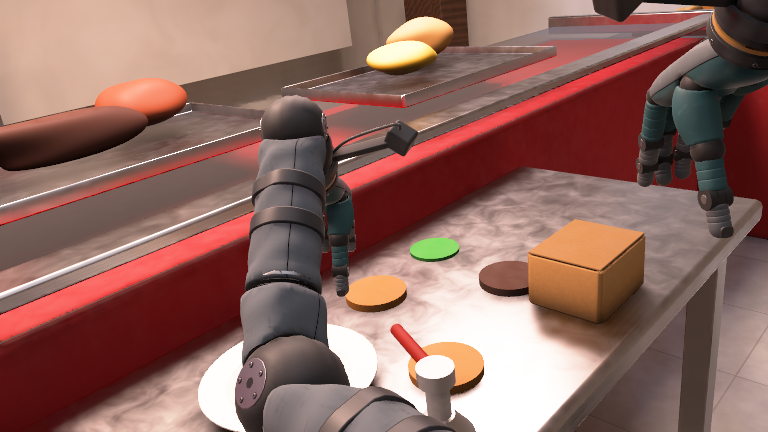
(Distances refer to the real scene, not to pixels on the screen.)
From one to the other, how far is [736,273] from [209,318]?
240.6 centimetres

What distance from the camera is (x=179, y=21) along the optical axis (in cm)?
361.5

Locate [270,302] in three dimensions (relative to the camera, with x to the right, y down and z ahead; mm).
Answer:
(-84, 64, 458)

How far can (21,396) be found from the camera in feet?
3.04

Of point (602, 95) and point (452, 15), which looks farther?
point (452, 15)

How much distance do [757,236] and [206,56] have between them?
3157 millimetres

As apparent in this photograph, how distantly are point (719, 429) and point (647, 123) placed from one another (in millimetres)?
1720

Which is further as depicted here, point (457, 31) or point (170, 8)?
point (457, 31)

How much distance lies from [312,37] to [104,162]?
311.2 cm

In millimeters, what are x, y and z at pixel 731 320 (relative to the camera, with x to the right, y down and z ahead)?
(1326, 399, 2368)

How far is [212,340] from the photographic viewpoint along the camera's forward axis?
1.04m

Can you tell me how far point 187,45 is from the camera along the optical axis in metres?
3.68

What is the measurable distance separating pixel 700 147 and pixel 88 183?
1092mm

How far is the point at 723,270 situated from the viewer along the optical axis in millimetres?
1360

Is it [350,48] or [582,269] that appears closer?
[582,269]

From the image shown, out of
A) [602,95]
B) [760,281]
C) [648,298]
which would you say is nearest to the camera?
[648,298]

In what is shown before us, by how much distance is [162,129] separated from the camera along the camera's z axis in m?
1.70

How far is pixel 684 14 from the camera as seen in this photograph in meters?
2.80

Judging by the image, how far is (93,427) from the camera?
0.86 metres

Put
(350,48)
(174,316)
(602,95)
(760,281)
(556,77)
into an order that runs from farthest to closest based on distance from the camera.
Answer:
1. (350,48)
2. (760,281)
3. (602,95)
4. (556,77)
5. (174,316)

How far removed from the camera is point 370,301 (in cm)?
107.1

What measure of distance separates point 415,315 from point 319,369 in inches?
24.67

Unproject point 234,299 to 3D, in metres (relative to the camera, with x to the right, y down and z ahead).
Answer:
(-0.282, 0.158, 1.173)
